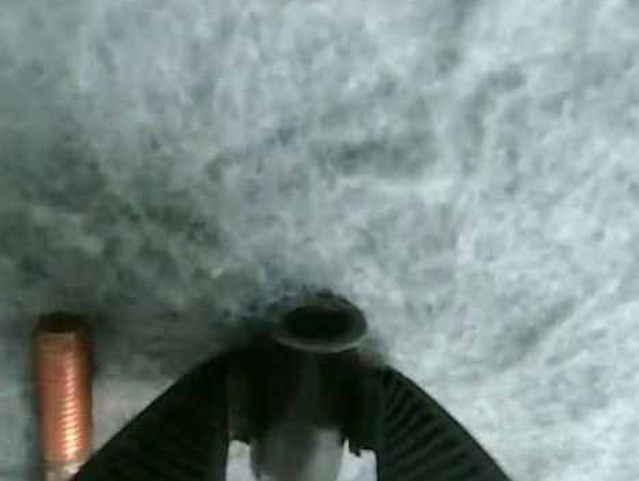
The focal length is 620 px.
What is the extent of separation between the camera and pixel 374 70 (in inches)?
3.29

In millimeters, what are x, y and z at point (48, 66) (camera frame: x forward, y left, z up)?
(82, 36, 23)

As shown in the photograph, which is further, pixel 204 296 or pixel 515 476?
pixel 515 476

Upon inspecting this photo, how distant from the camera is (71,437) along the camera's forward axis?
0.112m

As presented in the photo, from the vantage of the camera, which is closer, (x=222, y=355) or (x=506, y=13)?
(x=506, y=13)

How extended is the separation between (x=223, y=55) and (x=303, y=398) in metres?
0.051

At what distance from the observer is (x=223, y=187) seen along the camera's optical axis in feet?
0.299

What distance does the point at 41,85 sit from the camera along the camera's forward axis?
8.4 centimetres

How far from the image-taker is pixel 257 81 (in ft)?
0.275

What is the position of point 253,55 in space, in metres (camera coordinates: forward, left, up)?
(0.082, 0.009, 0.024)

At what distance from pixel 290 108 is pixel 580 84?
0.040 metres

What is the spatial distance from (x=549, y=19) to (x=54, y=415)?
101 mm

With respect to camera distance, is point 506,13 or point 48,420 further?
point 48,420

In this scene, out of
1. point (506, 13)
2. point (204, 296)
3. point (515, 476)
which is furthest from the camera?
point (515, 476)

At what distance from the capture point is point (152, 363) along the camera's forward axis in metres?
0.107

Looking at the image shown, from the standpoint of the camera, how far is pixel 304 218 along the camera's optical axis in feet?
0.308

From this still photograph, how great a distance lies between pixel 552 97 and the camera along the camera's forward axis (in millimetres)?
86

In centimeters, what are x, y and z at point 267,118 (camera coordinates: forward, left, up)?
(8.6, 0.7, 1.7)

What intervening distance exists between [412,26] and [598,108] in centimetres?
2.9

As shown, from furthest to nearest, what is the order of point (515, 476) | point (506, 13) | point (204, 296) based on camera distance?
point (515, 476) > point (204, 296) > point (506, 13)

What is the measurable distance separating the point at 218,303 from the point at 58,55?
0.043 metres

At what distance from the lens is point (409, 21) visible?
0.080 m
